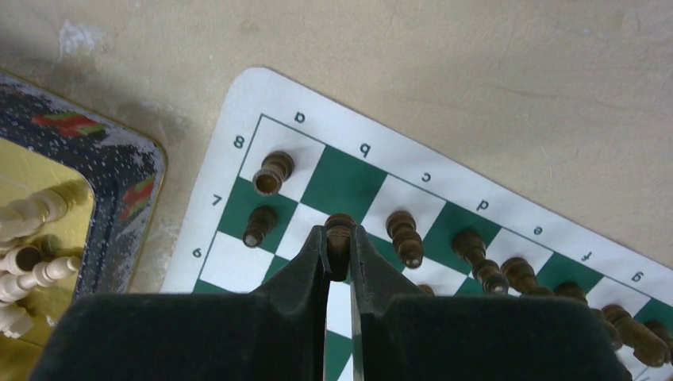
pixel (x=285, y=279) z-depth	87 mm
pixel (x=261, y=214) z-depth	190 mm
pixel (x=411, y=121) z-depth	179 mm
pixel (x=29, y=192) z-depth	192 mm
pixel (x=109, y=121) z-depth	177 mm
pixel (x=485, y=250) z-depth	190 mm
